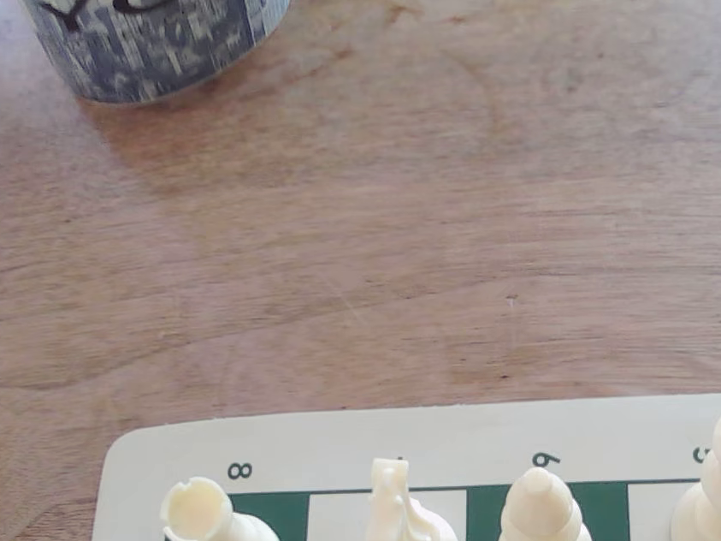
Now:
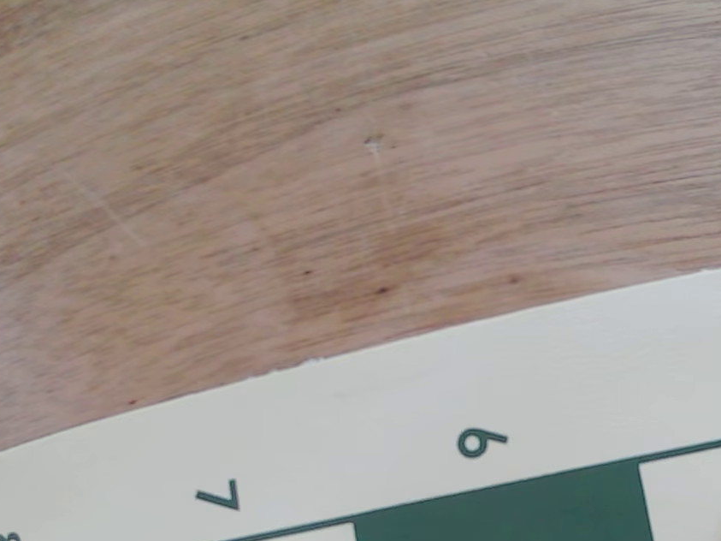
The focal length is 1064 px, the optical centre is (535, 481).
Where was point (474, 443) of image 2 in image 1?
[541, 460]
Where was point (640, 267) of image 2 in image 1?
[645, 388]
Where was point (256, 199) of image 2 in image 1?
[439, 315]
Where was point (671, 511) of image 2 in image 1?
[641, 512]
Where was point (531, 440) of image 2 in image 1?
[573, 463]
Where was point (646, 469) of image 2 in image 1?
[631, 488]
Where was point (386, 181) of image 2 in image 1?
[515, 320]
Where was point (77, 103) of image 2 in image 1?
[330, 232]
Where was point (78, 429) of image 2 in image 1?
[306, 415]
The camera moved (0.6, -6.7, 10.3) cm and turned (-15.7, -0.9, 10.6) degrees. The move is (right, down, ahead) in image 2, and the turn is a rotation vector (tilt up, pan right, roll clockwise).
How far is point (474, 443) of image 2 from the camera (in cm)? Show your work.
Match in image 1: (541, 460)
Lens distortion: small
With the camera's turn undone = (541, 460) rotated by (15.7, 0.9, -10.6) degrees = (526, 158)
Shift in y = 158 - 443 = -285 px
Pixels from centre = 158 - 481 = -323 px
Depth = (focal length * move down - pixels from centre * move ahead) / shift = (1064 * (-6.7) - (-323) * 10.3) / (-285) = (-7128.8 - (-3326.9)) / (-285) = -3801.9 / (-285) = 13.3 cm
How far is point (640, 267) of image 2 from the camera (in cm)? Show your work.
Match in image 1: (645, 388)
Lens distortion: small
With the camera's turn undone = (645, 388) rotated by (15.7, 0.9, -10.6) degrees = (621, 58)
Shift in y = 58 - 267 = -209 px
Pixels from centre = 58 - 481 = -423 px
Depth = (focal length * move down - pixels from centre * move ahead) / shift = (1064 * (-6.7) - (-423) * 10.3) / (-209) = (-7128.8 - (-4356.9)) / (-209) = -2771.9 / (-209) = 13.3 cm
